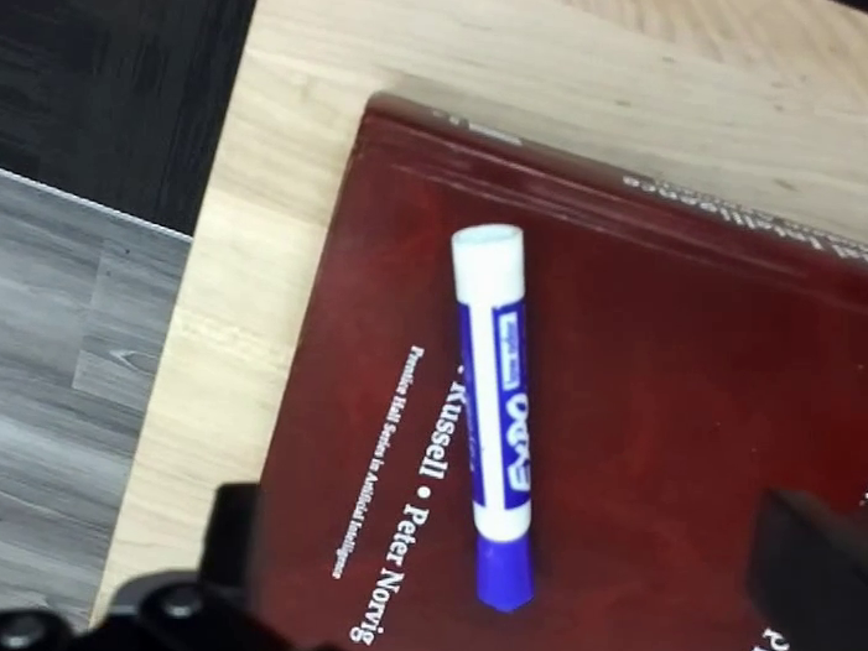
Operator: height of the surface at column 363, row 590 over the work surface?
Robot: Approximately 37 mm.
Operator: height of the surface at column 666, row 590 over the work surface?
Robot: Approximately 37 mm.
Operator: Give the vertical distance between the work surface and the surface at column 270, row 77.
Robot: Approximately 0 mm.
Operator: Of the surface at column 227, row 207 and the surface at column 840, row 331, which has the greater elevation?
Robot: The surface at column 840, row 331.
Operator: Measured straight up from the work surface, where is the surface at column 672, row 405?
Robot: Approximately 38 mm.
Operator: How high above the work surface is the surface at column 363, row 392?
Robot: Approximately 37 mm.
